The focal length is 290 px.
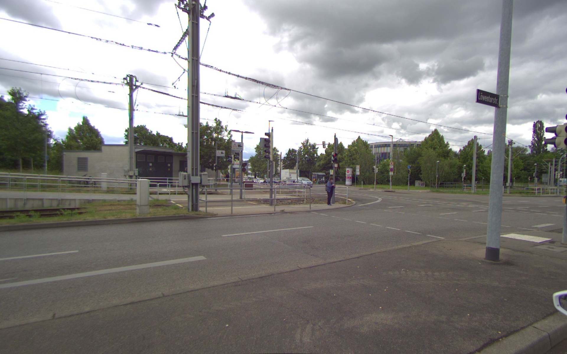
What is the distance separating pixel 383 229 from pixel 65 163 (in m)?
32.1

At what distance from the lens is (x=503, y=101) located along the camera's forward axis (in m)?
4.91

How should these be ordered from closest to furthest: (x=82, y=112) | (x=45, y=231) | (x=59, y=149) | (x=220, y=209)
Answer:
(x=45, y=231) < (x=220, y=209) < (x=59, y=149) < (x=82, y=112)

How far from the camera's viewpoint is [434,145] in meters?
65.0

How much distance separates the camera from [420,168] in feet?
200

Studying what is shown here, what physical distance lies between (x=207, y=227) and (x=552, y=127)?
9.19m

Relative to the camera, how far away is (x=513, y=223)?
32.7ft

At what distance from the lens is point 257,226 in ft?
27.7

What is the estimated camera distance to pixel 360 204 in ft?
52.2

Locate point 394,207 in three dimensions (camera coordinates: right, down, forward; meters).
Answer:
(5.50, 1.38, 14.76)

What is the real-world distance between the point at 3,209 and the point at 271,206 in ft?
35.0

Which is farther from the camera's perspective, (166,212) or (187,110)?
(187,110)

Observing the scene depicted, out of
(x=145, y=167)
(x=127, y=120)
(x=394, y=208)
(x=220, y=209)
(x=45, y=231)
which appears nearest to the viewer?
(x=45, y=231)

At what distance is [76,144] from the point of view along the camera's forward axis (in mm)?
34793

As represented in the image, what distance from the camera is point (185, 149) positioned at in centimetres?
1115

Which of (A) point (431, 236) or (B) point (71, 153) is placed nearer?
(A) point (431, 236)

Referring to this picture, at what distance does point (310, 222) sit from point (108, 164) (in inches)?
994

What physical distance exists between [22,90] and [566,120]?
3489 cm

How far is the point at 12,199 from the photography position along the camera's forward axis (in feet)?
41.4

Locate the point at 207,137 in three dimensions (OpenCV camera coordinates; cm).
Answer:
(-825, -422, 3082)

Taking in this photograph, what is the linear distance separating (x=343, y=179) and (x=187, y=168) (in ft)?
228

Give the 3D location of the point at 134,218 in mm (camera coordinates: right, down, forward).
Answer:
(-4776, 1190, 9163)

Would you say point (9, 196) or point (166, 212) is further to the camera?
point (9, 196)
